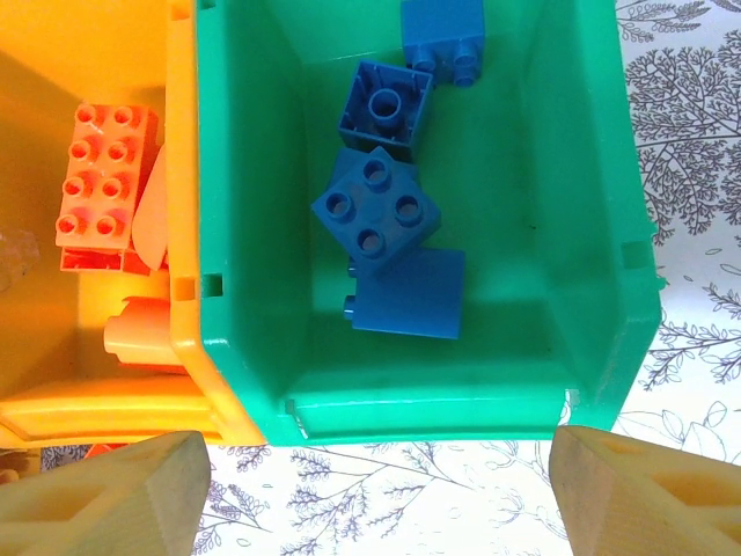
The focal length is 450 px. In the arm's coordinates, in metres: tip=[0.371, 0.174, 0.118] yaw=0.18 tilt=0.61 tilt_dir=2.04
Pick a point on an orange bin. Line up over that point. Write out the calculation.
Orange bin: at (46, 395)
Where the gripper would land: (410, 409)
Error right in the picture: about -0.145 m
Error up in the picture: about 0.003 m
Picture right, in the arm's axes = (cos(yaw), sin(yaw)) = (cos(0.18), sin(0.18)) = (0.984, 0.179)
Picture up, in the arm's axes = (-sin(yaw), cos(yaw)) = (-0.179, 0.984)
Move = error right * picture right + error up * picture up = -0.145 * (0.984, 0.179) + 0.003 * (-0.179, 0.984) = (-0.143, -0.023) m
New position = tip + move = (0.371, 0.174) + (-0.143, -0.023) = (0.228, 0.151) m
Length of the move = sqrt((-0.143)^2 + (-0.023)^2) = 0.145 m
Lined up already (within 0.02 m)? 0.145 >= 0.02, so no
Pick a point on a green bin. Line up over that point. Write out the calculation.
Green bin: at (579, 232)
Where the gripper would land: (410, 409)
Error right in the picture: about 0.055 m
Error up in the picture: about 0.054 m
Picture right, in the arm's axes = (cos(yaw), sin(yaw)) = (cos(0.18), sin(0.18)) = (0.984, 0.179)
Picture up, in the arm's axes = (-sin(yaw), cos(yaw)) = (-0.179, 0.984)
Move = error right * picture right + error up * picture up = 0.055 * (0.984, 0.179) + 0.054 * (-0.179, 0.984) = (0.044, 0.063) m
New position = tip + move = (0.371, 0.174) + (0.044, 0.063) = (0.415, 0.237) m
Length of the move = sqrt(0.044^2 + 0.063^2) = 0.077 m
Lined up already (within 0.02 m)? 0.077 >= 0.02, so no
